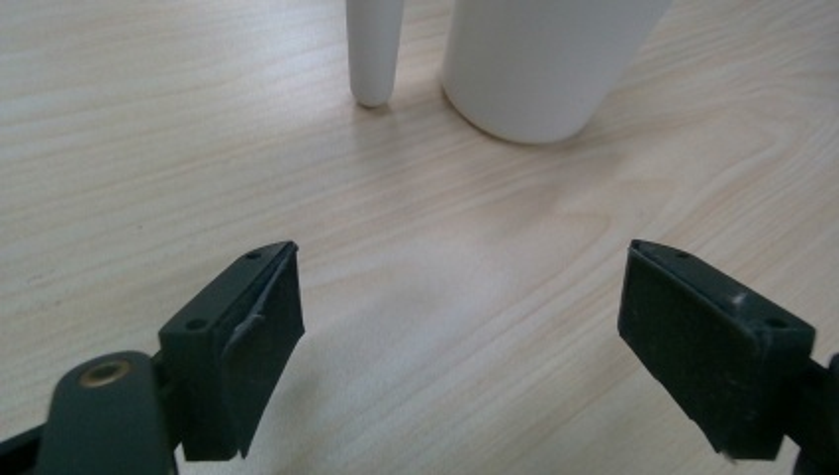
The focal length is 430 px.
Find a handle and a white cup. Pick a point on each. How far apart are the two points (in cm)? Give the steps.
Handle: pixel (376, 70), depth ≈ 15.9 cm
White cup: pixel (541, 54), depth ≈ 14.7 cm
Gap in the image plane ≈ 5.7 cm
Depth gap = 15.9 − 14.7 = 1.2 cm
Straight-line distance = √(gap in the image plane² + depth gap²) = √(5.7² + 1.2²) = 5.8 cm
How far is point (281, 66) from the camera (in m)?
0.18
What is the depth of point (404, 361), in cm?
12.9
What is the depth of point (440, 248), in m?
0.15
